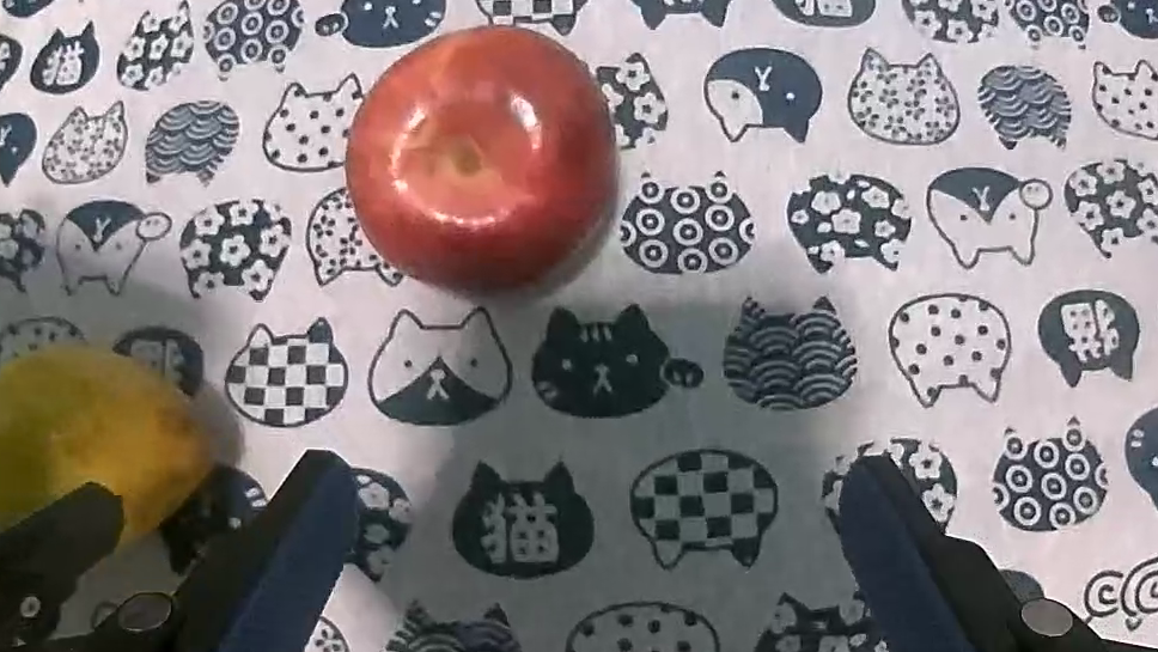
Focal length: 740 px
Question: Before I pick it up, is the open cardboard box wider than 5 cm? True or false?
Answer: not found

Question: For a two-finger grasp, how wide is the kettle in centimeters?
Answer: kettle not visible

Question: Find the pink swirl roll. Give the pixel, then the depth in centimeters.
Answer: not found

